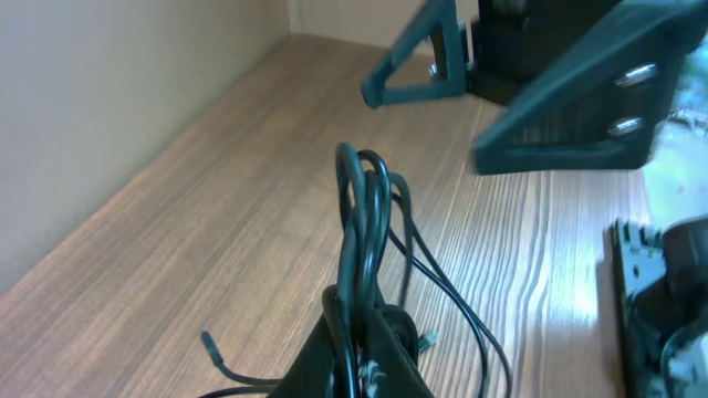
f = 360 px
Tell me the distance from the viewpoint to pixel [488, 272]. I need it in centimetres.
47 cm
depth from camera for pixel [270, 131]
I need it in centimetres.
68 cm
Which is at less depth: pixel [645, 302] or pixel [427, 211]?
Pixel [645, 302]
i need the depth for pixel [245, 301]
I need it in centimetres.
45 cm
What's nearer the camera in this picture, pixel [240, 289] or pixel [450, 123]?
Pixel [240, 289]
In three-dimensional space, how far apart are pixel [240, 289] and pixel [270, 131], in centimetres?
32 cm
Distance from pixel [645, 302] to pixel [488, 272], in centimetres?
17 cm
